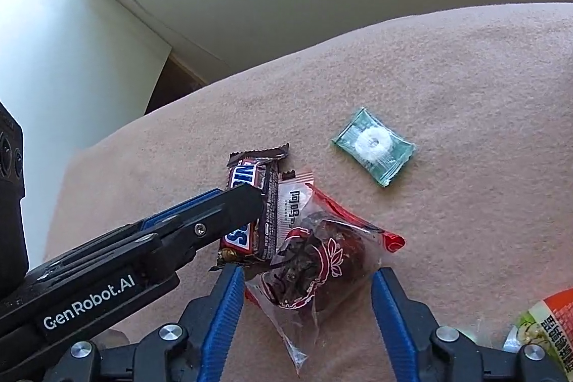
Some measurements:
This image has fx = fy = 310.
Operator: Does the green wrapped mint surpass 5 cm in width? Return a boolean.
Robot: False
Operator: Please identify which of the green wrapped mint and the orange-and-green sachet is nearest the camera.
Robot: orange-and-green sachet
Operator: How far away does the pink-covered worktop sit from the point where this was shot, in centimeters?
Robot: 11.7
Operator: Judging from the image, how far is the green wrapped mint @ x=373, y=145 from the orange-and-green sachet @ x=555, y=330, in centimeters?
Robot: 11.7
